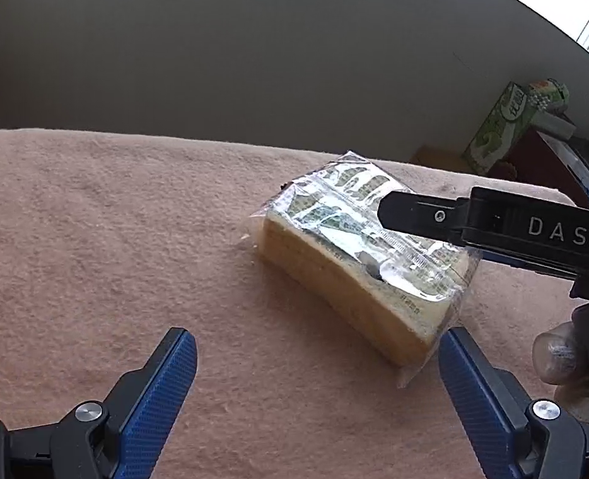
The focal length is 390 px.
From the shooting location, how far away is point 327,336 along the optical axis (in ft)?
0.619

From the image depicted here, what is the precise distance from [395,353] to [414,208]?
7.4 centimetres

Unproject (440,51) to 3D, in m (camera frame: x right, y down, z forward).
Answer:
(0.296, -0.387, 0.691)

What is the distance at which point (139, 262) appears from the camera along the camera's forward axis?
0.183m

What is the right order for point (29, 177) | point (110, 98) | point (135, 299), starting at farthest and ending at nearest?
point (110, 98), point (29, 177), point (135, 299)

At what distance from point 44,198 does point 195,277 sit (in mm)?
102

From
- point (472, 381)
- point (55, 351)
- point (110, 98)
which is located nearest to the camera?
point (472, 381)

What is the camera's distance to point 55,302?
0.154 meters

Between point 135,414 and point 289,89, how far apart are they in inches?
28.20

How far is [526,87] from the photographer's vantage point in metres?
0.750

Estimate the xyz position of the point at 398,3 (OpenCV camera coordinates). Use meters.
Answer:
(0.186, -0.433, 0.600)

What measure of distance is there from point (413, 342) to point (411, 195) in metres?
0.070

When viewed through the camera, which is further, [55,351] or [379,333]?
[379,333]

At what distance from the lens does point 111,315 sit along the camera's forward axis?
16.0 cm

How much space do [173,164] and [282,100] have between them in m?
0.542

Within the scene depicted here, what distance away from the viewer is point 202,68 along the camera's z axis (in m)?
0.639

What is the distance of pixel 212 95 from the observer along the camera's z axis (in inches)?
27.00

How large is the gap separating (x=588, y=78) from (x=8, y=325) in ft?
4.038

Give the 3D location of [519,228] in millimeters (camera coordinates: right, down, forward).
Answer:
(75, -3, 114)

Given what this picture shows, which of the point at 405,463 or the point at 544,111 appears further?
the point at 544,111

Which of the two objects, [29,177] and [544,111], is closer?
[29,177]

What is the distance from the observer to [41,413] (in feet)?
0.394

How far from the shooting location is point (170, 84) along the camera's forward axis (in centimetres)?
64.9
